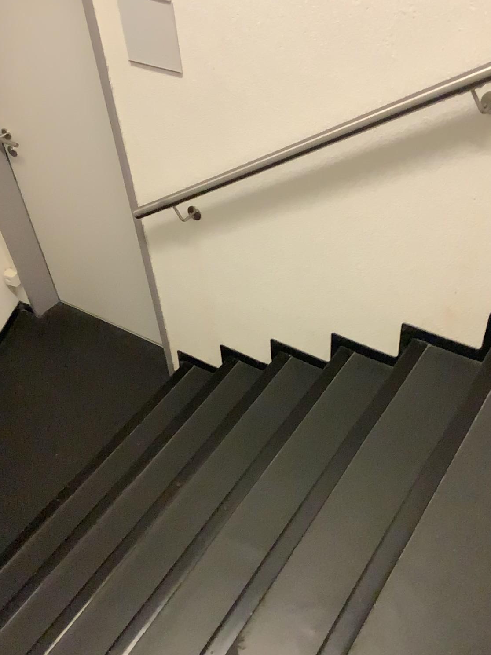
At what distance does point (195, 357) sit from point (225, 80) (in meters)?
1.41

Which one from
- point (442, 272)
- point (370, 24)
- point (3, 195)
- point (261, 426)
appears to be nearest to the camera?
point (370, 24)

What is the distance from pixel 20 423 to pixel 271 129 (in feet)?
6.35

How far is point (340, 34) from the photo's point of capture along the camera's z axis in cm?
179

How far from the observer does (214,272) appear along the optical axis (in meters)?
2.73

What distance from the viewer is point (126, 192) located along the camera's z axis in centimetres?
273

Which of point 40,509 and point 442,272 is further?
point 40,509

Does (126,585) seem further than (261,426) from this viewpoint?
No

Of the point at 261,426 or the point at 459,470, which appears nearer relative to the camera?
the point at 459,470

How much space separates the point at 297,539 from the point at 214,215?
1210 mm

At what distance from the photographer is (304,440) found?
2.29 meters

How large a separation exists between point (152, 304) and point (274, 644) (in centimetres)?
180

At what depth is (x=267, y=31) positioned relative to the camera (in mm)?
1914

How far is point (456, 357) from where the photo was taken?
87.8 inches

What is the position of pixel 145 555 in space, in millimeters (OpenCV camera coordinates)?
(-314, 719, 2206)

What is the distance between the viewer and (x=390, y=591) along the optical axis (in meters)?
1.53

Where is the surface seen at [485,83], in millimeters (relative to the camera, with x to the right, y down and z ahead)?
(570, -579, 1654)

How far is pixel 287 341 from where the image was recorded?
2.71 m

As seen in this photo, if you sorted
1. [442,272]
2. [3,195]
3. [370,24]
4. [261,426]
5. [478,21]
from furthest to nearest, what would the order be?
[3,195] > [261,426] > [442,272] > [370,24] > [478,21]

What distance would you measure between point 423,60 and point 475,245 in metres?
0.53

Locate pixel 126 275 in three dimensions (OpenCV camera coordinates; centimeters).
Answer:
(-56, -25, 331)

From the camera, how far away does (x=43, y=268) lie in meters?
3.71

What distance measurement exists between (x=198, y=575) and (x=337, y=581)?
0.45 meters
